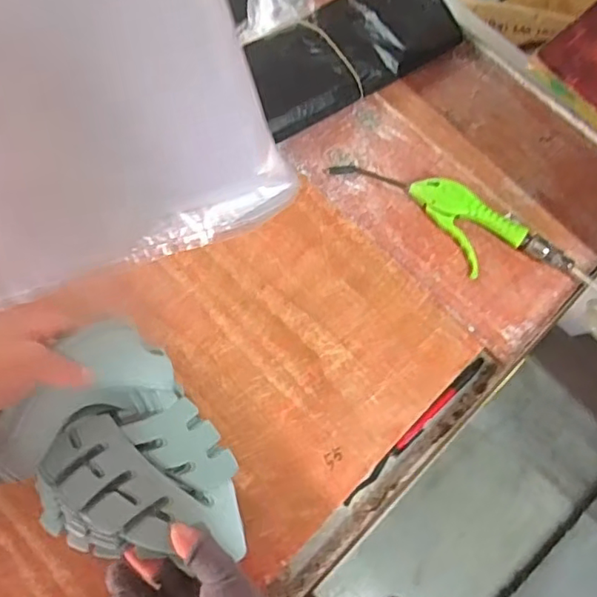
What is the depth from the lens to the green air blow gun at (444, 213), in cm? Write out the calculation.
Edges: (328, 169), (574, 267)
Physical span across the view ~ 28.6 cm
Span in the image = sqrt((574 - 328)**2 + (267 - 169)**2) = 265 px
Focal length ~ 590 px
Distance = focal length * physical span / span in the image = 590 * 28.6 / 265 = 63.7 cm
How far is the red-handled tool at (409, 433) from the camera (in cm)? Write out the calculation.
Edges: (484, 359), (343, 502)
Physical span across the view ~ 20.1 cm
Span in the image = sqrt((484 - 343)**2 + (502 - 359)**2) = 201 px
Distance = focal length * physical span / span in the image = 590 * 20.1 / 201 = 59.0 cm
